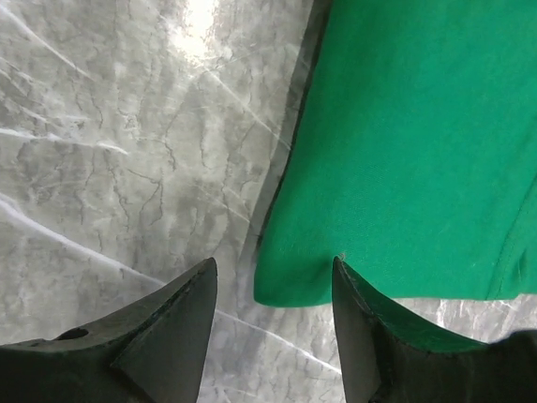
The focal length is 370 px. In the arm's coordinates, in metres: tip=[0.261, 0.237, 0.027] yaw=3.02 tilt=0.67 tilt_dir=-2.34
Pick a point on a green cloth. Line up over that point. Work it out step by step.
Green cloth: at (433, 171)
Going straight down, the gripper lands at: (261, 256)
Error right in the image ≈ 0.088 m
Error up in the image ≈ 0.031 m
Image right, in the arm's axes = (cos(yaw), sin(yaw)) = (cos(3.02), sin(3.02)) = (-0.993, 0.121)
Image up, in the arm's axes = (-sin(yaw), cos(yaw)) = (-0.121, -0.993)
Move = error right × image right + error up × image up = 0.088 × (-0.993, 0.121) + 0.031 × (-0.121, -0.993) = (-0.091, -0.020) m
Target = tip + move = (0.261, 0.237) + (-0.091, -0.020) = (0.170, 0.217) m
Distance to move = √((-0.091)² + (-0.020)²) = 0.093 m
Lined up before moving (within 0.02 m)? 0.093 ≥ 0.02, so no
